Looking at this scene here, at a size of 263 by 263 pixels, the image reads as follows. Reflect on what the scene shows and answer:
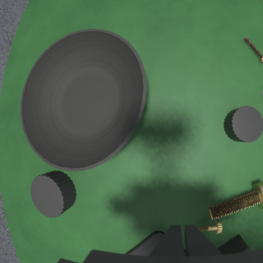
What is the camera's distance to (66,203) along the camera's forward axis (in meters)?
0.178

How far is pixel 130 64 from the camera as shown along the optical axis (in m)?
0.168

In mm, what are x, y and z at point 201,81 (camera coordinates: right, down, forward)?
(74, -56, 175)

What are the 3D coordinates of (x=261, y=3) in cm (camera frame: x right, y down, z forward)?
(17.7, -20.3, 15.9)

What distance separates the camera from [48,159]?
0.560 ft

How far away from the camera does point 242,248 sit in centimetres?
13.1

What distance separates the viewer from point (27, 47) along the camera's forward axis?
0.753 ft

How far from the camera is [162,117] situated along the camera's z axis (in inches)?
7.19

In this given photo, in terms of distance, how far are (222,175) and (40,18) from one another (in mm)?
356

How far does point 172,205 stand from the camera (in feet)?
0.580

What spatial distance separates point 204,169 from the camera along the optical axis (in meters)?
0.171

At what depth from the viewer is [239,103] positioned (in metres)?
0.166

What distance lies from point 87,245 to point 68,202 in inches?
2.86

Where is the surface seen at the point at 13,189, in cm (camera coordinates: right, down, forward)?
(-19.1, 8.3, 22.6)
